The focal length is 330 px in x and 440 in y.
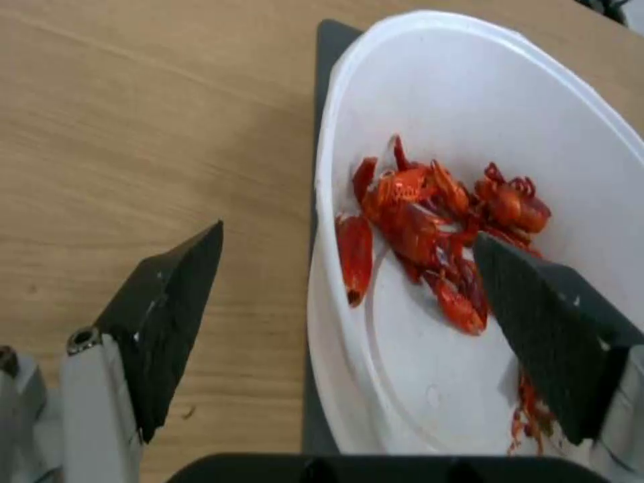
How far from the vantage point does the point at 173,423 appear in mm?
159

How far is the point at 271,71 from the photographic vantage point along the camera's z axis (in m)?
0.265

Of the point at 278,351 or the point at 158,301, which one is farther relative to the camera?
the point at 278,351

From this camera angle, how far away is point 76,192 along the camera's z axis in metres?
0.184

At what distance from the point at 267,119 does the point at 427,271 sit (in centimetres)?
14.2

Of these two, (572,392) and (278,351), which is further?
(278,351)

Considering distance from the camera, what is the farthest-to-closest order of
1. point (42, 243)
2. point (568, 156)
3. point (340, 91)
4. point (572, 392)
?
point (568, 156)
point (42, 243)
point (340, 91)
point (572, 392)

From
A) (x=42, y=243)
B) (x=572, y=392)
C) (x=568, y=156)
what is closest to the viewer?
(x=572, y=392)

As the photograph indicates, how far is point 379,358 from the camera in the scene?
0.638ft

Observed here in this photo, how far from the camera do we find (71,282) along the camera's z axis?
167 millimetres

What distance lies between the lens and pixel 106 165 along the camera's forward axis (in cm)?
19.5

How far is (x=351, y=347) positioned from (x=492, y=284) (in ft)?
0.174

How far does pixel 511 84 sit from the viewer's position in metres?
0.199

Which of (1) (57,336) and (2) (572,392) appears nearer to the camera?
(2) (572,392)

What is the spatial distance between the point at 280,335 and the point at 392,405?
71mm

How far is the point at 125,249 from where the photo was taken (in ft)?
0.593

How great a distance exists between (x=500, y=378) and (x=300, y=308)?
5.36 inches

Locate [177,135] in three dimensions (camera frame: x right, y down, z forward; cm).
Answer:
(-9.6, -5.3, 21.7)

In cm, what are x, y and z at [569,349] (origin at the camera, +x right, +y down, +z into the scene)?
(6.2, 2.0, 8.0)

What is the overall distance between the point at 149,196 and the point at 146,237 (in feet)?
0.069

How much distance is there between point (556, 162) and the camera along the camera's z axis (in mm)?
210

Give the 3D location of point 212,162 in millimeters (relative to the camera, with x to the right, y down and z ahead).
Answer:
(-73, -40, 217)

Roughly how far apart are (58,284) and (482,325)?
24.7cm
